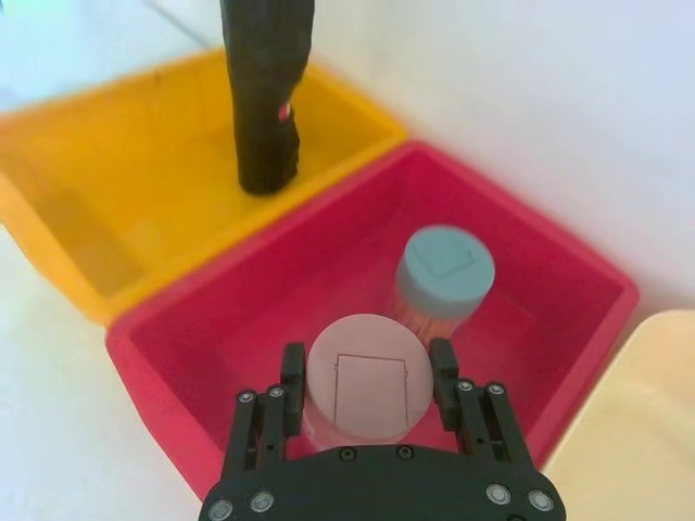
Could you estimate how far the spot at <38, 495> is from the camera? 22.6 centimetres.
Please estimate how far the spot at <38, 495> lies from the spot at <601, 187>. 38.6 centimetres.
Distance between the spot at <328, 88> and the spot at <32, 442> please 33.0 centimetres.
